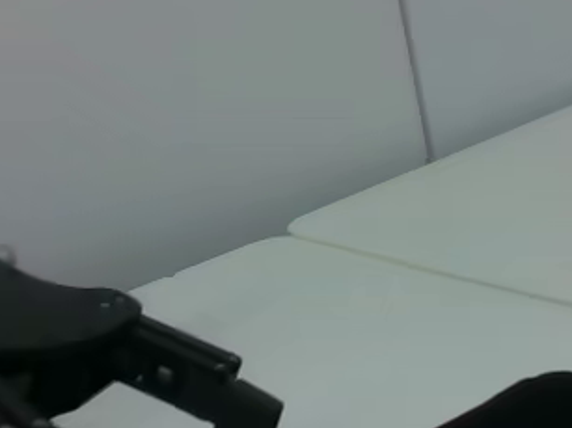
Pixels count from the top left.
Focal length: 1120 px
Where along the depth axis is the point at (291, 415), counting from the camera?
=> 57 centimeters.
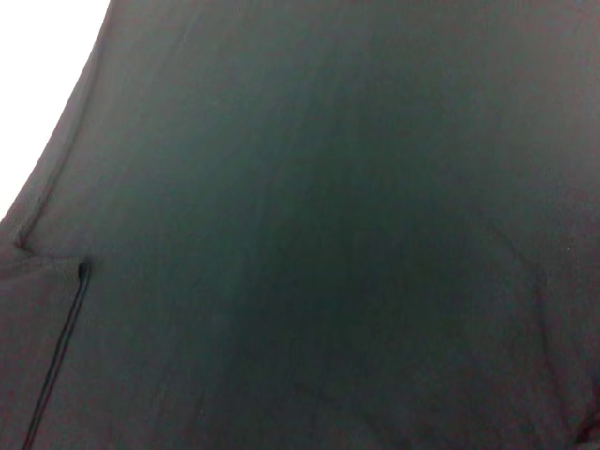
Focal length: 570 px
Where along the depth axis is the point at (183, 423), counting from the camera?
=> 33 centimeters.
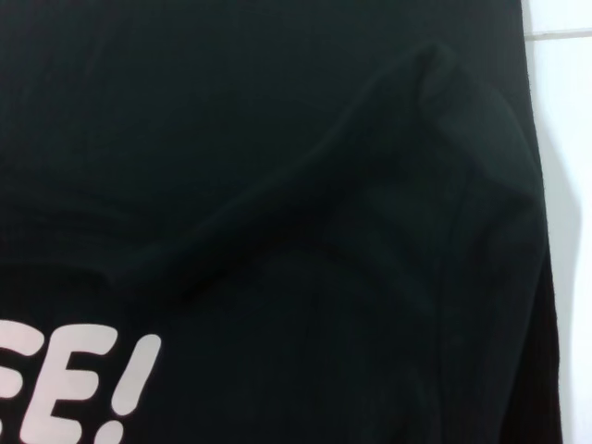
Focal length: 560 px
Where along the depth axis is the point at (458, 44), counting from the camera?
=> 29 centimeters.
